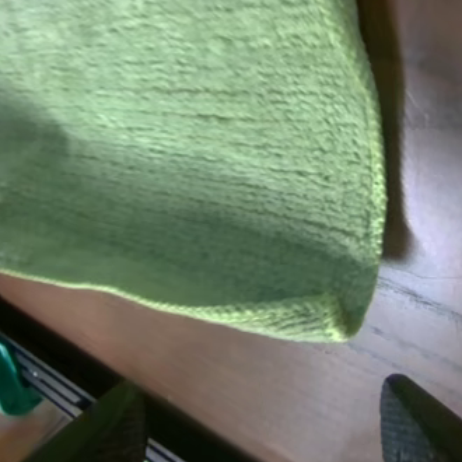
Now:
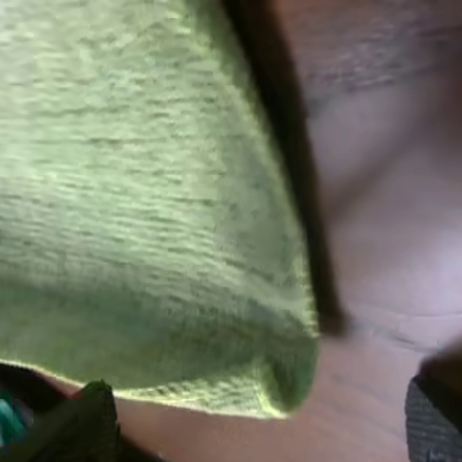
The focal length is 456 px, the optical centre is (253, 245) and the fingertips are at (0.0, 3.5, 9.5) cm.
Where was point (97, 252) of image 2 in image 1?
[172, 210]
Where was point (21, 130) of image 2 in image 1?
[123, 101]
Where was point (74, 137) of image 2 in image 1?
[181, 112]
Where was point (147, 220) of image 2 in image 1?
[235, 185]
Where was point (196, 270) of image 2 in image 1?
[274, 229]
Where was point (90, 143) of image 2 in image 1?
[197, 118]
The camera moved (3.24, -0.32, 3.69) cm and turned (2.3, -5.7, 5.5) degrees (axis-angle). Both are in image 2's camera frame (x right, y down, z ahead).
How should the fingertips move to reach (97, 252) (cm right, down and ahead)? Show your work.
In image 1: (172, 210)
Lens distortion: small
With the camera's turn undone = (172, 210) rotated by (-2.3, 5.7, -5.5) degrees = (216, 234)
Shift in x = 216 − 97 = 119 px
Pixels from centre = 216 − 253 = -37 px
Depth = (focal length × move right − pixels from centre × move ahead) ÷ shift = (456 × 3.24 − (-37) × 3.69) ÷ 119 = (1477.44 − (-136.53)) ÷ 119 = 1613.97 ÷ 119 = 13.6 cm
Right of the camera = (x − centre x) × depth ÷ focal length = (97 − 253) × 13.6 ÷ 456 = -4.7 cm
Down from the camera = (y − centre y) × depth ÷ focal length = (252 − 245) × 13.6 ÷ 456 = 0.2 cm
From the fingertips = (right, down, depth) − fingertips = (-4.7, 0.2, 13.6) − (0.0, 3.5, 9.5) = (-4.7, -3.3, 4.1) cm
Is that point where the fingertips would close? no
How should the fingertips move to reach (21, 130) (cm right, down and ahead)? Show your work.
In image 1: (123, 101)
Lens distortion: small
With the camera's turn undone = (123, 101) rotated by (-2.3, 5.7, -5.5) degrees = (160, 135)
Shift in x = 160 − 21 = 139 px
Pixels from centre = 160 − 253 = -93 px
Depth = (focal length × move right − pixels from centre × move ahead) ÷ shift = (456 × 3.24 − (-93) × 3.69) ÷ 139 = (1477.44 − (-343.17)) ÷ 139 = 1820.61 ÷ 139 = 13.1 cm
Right of the camera = (x − centre x) × depth ÷ focal length = (21 − 253) × 13.1 ÷ 456 = -6.7 cm
Down from the camera = (y − centre y) × depth ÷ focal length = (130 − 245) × 13.1 ÷ 456 = -3.3 cm
From the fingertips = (right, down, depth) − fingertips = (-6.7, -3.3, 13.1) − (0.0, 3.5, 9.5) = (-6.7, -6.8, 3.6) cm
Is that point where the fingertips would close? no
